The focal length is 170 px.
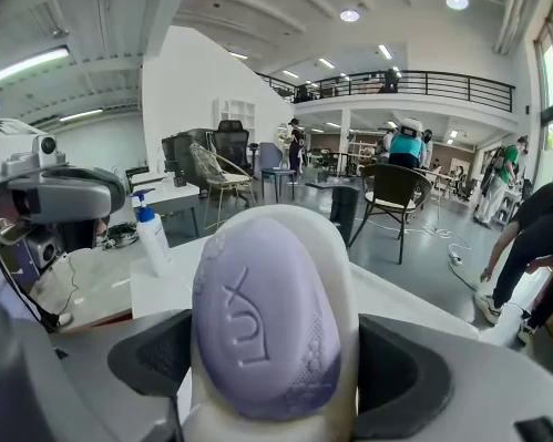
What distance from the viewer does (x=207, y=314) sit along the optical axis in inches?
2.36

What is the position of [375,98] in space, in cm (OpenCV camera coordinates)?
(306.4, -386.4, 422.4)

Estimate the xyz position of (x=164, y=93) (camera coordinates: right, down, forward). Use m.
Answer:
(-1.909, -2.256, 2.217)

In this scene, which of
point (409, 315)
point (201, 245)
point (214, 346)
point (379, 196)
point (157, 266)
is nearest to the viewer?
point (214, 346)

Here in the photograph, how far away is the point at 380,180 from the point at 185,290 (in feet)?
4.04

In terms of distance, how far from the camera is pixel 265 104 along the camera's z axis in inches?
162.53

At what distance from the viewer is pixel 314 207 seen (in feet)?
7.00

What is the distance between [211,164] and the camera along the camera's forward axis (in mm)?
1062

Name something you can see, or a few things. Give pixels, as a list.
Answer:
- purple soap (263,319)

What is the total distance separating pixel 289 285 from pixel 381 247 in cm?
152.5

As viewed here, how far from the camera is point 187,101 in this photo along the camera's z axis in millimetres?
2765

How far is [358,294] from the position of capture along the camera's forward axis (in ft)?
0.88

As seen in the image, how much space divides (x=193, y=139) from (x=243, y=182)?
1.65m

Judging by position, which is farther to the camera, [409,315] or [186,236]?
[186,236]

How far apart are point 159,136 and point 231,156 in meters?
1.28

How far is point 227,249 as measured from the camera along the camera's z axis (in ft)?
0.21

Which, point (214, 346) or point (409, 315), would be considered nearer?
point (214, 346)

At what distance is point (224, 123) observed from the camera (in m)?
2.17
